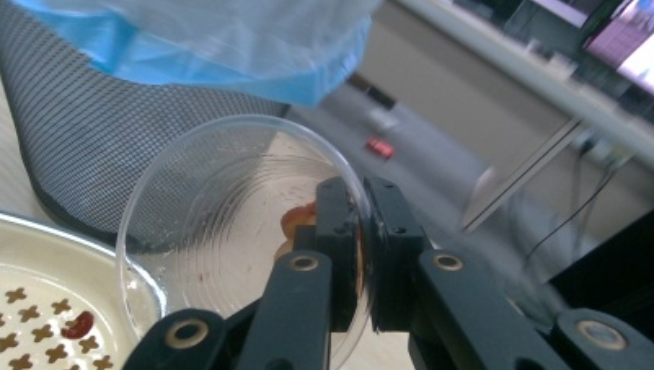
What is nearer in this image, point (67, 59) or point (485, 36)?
point (67, 59)

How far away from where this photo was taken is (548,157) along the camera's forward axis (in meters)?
1.37

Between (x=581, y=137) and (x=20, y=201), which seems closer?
(x=20, y=201)

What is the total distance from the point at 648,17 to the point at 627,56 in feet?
0.46

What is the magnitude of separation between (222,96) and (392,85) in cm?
142.6

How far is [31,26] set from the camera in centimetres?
17.4

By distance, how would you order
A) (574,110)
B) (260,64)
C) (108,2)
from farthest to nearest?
(574,110), (260,64), (108,2)

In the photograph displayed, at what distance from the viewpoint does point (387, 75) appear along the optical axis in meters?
1.53

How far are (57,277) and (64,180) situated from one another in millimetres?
118

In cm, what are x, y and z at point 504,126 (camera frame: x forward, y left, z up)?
(139.7, -69.8, 23.1)

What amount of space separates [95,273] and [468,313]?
0.535 ft

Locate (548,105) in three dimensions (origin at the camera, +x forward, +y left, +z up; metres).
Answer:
(1.294, -0.807, 0.292)

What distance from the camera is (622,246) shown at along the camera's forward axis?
1.21 meters

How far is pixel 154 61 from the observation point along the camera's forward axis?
0.500 feet

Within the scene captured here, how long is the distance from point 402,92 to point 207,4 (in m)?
1.47

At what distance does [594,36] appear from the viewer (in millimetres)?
1445

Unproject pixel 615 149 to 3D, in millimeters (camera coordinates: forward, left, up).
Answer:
(1265, -1023, 128)

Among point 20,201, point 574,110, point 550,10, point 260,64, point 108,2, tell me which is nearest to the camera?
point 108,2

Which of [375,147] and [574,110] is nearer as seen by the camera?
[574,110]

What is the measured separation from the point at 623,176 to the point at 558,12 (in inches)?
28.49

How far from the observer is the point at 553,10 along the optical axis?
148.3 centimetres

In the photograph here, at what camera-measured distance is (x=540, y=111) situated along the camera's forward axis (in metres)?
1.31

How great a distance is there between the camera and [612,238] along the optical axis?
123.8 cm
